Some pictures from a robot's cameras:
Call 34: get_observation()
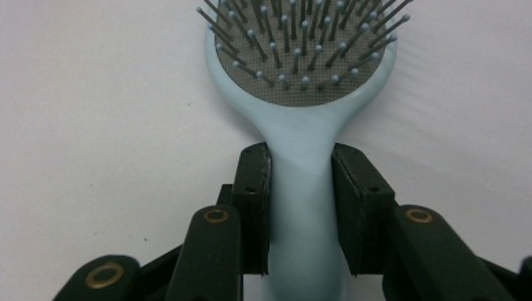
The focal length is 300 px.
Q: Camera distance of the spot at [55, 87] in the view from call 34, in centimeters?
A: About 13.0 cm.
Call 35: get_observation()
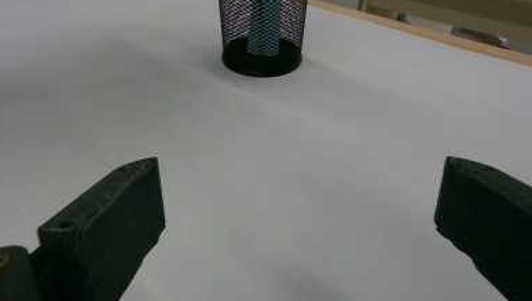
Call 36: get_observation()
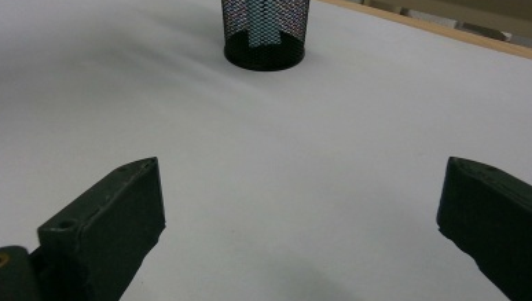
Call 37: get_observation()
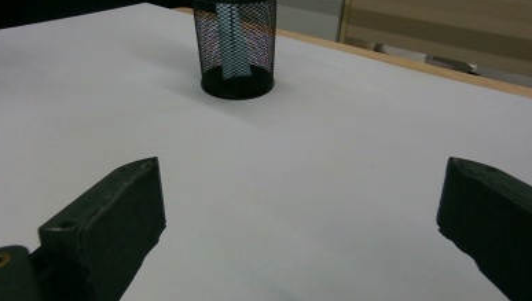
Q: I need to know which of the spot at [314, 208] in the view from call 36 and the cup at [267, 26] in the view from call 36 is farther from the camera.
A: The cup at [267, 26] in the view from call 36.
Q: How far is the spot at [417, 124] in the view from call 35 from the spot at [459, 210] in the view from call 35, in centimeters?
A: About 17.6 cm.
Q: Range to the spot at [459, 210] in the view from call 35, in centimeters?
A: About 8.1 cm.
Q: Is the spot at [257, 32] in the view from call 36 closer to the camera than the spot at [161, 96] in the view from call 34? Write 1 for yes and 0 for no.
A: 0
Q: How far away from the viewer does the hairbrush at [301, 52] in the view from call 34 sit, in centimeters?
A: About 9.1 cm.
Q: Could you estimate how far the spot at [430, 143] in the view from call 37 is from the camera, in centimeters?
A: About 25.7 cm.
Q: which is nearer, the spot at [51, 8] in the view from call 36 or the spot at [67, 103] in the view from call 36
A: The spot at [67, 103] in the view from call 36.
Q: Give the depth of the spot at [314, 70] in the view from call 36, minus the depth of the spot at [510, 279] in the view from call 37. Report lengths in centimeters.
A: 21.8 cm.
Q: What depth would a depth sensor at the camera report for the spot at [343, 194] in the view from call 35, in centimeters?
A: About 18.5 cm.
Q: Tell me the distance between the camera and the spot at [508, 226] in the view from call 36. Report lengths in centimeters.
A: About 6.9 cm.
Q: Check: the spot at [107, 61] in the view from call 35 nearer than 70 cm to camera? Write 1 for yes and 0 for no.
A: 1
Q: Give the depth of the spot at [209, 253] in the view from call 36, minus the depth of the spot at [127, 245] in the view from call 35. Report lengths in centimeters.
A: 7.8 cm.
